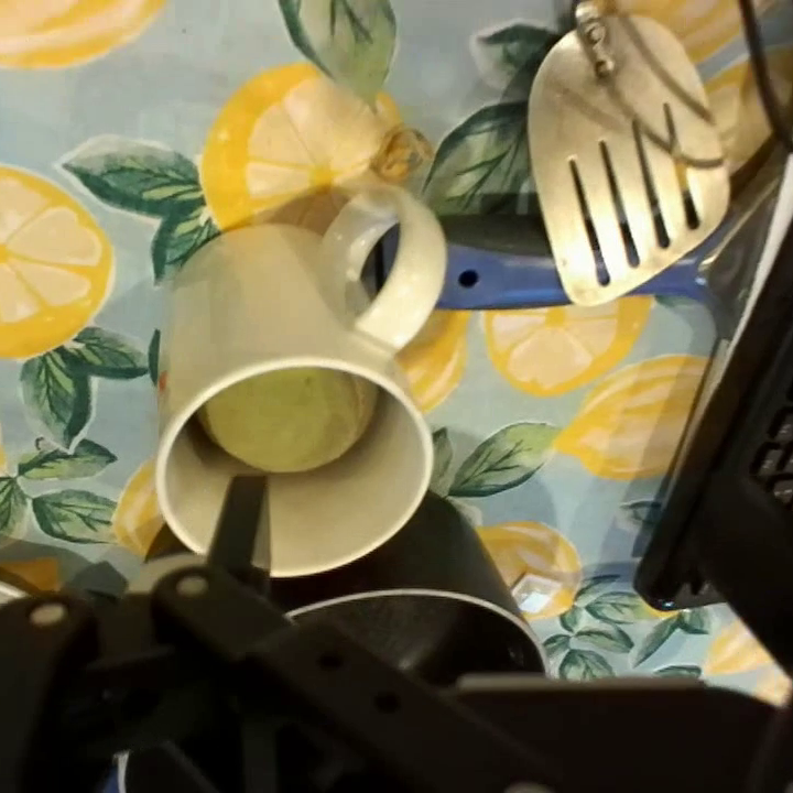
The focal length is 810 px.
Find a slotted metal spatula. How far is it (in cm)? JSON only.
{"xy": [625, 139], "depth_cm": 28.0}
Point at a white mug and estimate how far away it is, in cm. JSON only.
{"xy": [272, 310], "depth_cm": 23.8}
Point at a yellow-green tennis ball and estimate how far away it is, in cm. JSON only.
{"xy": [286, 420], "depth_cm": 28.7}
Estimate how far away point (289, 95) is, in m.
0.267
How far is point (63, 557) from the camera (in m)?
0.367
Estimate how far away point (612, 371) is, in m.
0.361
